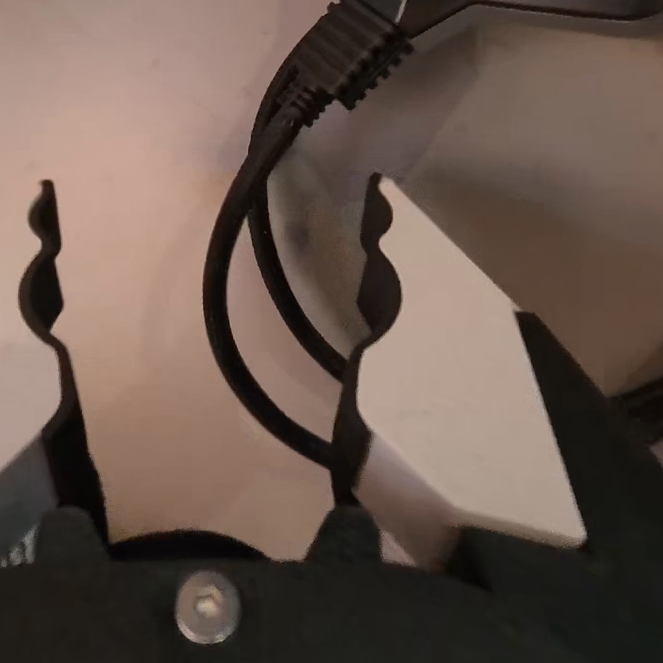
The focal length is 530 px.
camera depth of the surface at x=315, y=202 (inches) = 7
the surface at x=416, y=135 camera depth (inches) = 7
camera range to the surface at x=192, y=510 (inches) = 9
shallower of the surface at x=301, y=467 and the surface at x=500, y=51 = surface at x=500, y=51
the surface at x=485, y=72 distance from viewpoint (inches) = 6
